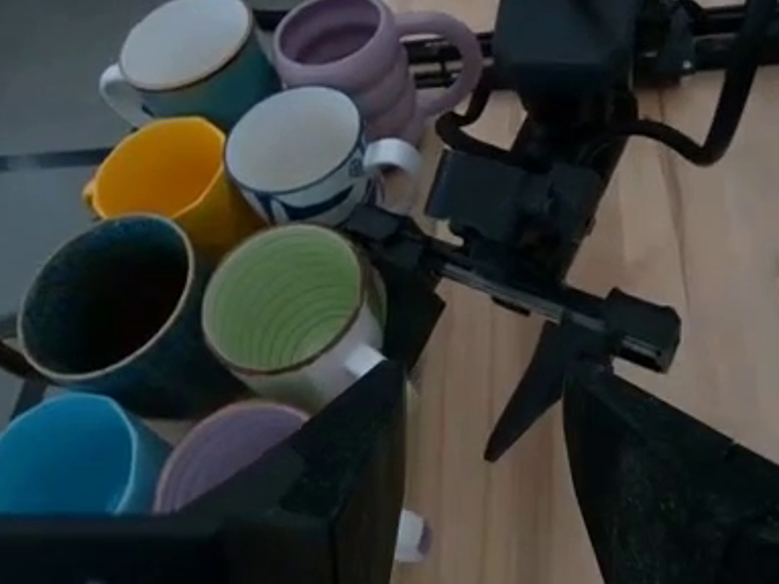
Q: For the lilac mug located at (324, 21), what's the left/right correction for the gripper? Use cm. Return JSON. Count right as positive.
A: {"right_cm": -8.7}
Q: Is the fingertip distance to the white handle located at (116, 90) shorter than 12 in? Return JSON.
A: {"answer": false}
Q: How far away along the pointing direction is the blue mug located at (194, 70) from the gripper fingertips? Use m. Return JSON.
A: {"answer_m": 0.329}
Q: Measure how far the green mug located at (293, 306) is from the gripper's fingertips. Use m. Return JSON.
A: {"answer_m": 0.247}
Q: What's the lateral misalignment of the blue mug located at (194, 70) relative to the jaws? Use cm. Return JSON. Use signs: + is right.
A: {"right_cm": -16.1}
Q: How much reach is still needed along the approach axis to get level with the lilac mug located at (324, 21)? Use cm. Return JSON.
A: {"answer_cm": 38.1}
